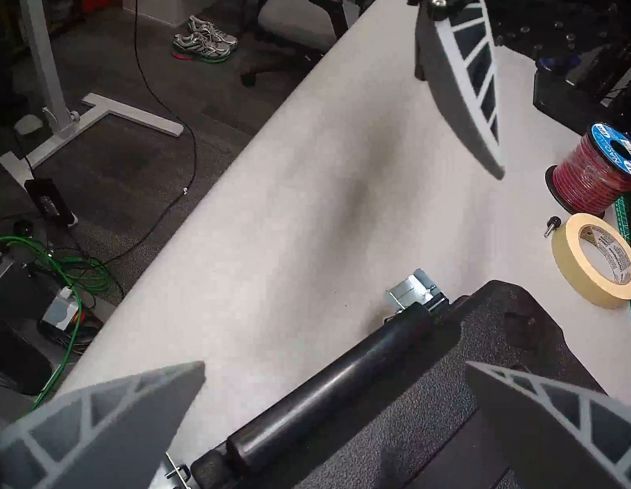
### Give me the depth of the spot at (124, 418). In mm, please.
75 mm

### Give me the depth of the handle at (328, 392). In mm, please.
160 mm

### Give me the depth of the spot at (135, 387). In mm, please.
86 mm

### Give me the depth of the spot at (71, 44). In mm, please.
1794 mm

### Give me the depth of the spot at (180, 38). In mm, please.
1860 mm

